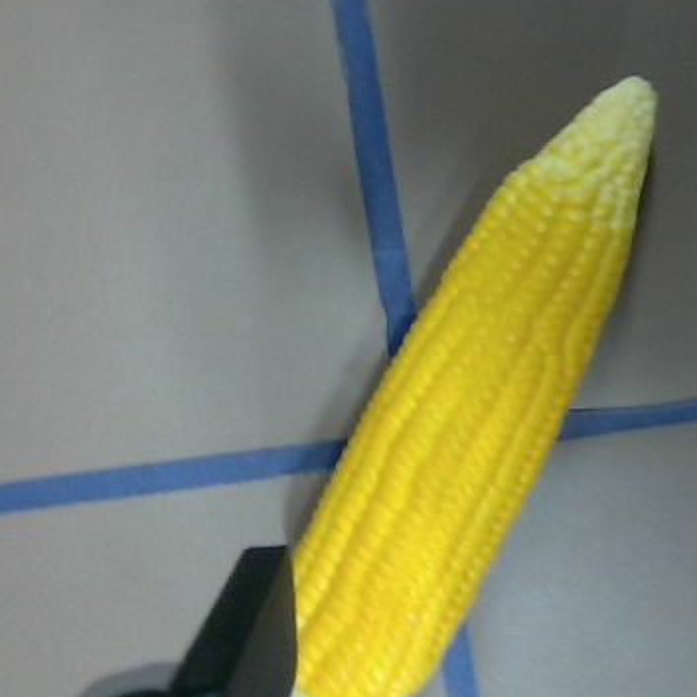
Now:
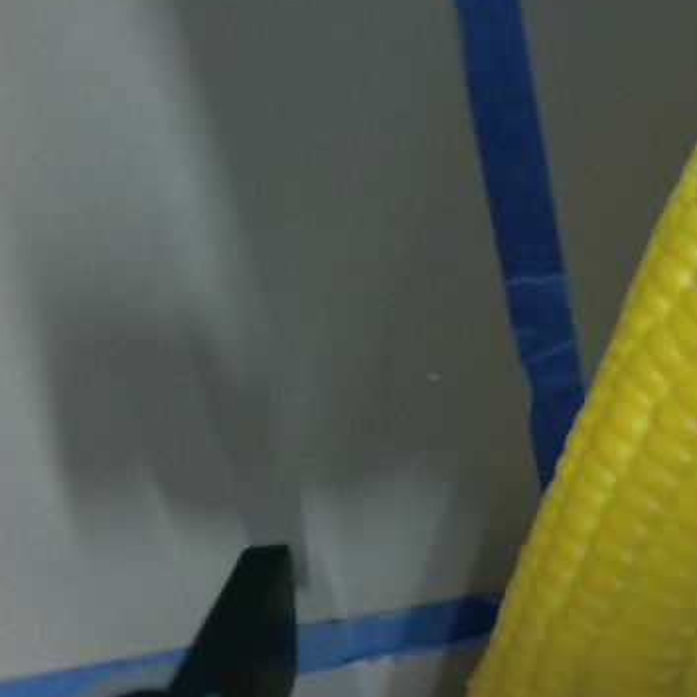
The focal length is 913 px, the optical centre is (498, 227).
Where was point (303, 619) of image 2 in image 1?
[255, 441]
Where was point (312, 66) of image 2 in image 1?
[279, 121]
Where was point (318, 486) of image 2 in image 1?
[269, 359]
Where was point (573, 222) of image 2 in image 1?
[418, 214]
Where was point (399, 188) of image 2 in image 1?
[323, 189]
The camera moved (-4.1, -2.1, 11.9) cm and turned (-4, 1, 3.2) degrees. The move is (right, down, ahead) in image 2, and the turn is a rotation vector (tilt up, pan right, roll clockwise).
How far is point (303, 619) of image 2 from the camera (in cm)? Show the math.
Match in image 1: (255, 441)
Lens distortion: small
Corrected for the turn = (255, 441) rotated by (4, -1, -3.2) degrees = (252, 389)
Disparity in y = 389 − 619 = -230 px
Pixels from centre = 389 − 227 = 162 px
Depth = (focal length × move down − pixels from centre × move ahead) / disparity = (913 × (-2.1) − 162 × 11.9) / (-230) = (-1917.3 − 1927.8) / (-230) = -3845.1 / (-230) = 16.7 cm
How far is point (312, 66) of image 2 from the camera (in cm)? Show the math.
Match in image 1: (279, 121)
Lens distortion: small
Corrected for the turn = (279, 121) rotated by (4, -1, -3.2) degrees = (252, 68)
Disparity in x = 252 − 312 = -60 px
Pixels from centre = 252 − 498 = -246 px
Depth = (focal length × move right − pixels from centre × move ahead) / disparity = (913 × (-4.1) − (-246) × 11.9) / (-60) = (-3743.3 − (-2927.4)) / (-60) = -815.9 / (-60) = 13.6 cm
